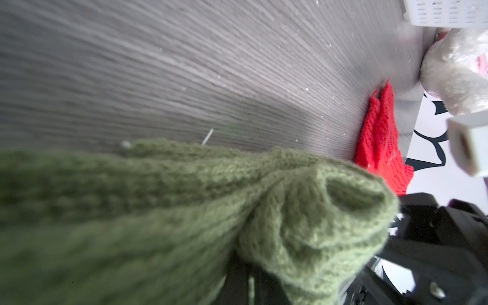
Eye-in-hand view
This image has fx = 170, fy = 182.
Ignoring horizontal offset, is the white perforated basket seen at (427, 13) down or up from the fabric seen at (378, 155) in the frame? up
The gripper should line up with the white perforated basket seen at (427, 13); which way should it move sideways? right
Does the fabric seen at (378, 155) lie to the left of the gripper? no
